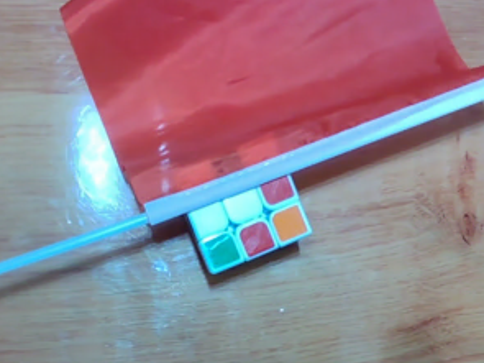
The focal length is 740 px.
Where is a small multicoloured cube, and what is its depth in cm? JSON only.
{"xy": [253, 224], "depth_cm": 36.9}
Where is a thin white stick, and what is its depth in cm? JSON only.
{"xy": [17, 263], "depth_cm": 36.7}
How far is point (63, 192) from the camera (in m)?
0.424
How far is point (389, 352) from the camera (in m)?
0.426
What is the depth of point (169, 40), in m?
0.416
